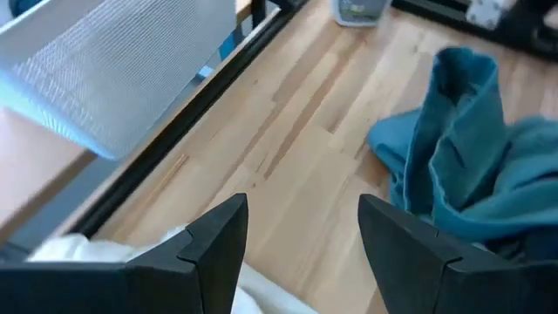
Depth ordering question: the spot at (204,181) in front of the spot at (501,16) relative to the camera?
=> yes
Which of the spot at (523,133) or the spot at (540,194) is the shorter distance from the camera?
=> spot at (540,194)
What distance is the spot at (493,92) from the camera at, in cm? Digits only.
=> 28.7
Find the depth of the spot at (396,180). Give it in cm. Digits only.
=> 35.9
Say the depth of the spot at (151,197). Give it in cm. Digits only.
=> 36.5
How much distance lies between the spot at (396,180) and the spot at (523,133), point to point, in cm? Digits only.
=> 15.2
